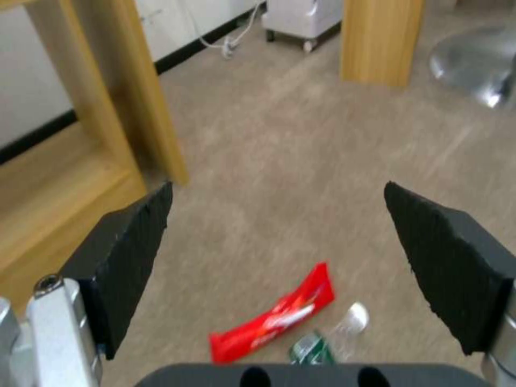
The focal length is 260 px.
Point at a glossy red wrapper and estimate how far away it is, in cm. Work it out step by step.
Pixel: (314, 294)
Endpoints: (212, 357), (329, 280)
Size in the image = sqrt((329 - 212)^2 + (357 - 280)^2) = 140 px
Real size ≈ 23.2 cm
Depth = focal length * real size / size in the image = 260 * 23.2 / 140 = 43.1 cm
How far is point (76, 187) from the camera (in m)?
0.661
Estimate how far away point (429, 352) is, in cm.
42.4
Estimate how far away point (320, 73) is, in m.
1.057
